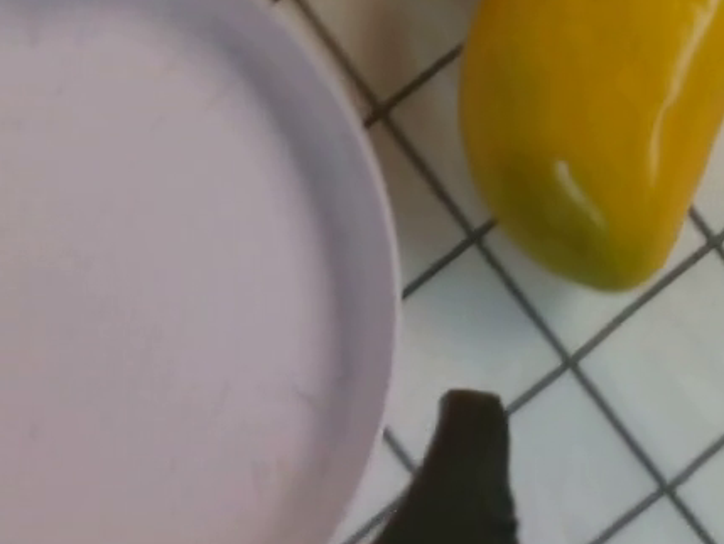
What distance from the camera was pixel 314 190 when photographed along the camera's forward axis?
259 millimetres

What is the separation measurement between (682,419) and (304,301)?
0.101 metres

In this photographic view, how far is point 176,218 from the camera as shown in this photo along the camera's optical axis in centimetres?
26.2

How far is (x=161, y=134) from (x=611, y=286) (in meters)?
0.119

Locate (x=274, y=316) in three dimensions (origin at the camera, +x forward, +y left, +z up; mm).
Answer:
(260, 22, -11)

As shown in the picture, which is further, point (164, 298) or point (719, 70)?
point (164, 298)

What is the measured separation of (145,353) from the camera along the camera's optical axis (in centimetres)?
26.3

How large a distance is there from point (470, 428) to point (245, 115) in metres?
0.170

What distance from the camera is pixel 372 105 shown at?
0.851 ft

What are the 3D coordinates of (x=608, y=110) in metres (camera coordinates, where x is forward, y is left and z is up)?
(0.206, -0.050, 0.033)

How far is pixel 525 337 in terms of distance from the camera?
0.258 metres

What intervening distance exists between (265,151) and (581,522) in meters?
0.124

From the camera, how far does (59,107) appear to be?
26.3 cm

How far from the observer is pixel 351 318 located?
25.8 cm

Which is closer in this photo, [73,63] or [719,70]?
[719,70]

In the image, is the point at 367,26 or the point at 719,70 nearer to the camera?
the point at 719,70

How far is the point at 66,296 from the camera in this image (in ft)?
0.865

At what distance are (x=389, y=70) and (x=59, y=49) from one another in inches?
3.27

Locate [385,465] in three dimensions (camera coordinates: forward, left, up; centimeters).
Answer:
(26.1, -0.6, -4.9)

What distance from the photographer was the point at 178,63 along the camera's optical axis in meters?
0.261

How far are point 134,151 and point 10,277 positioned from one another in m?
0.045
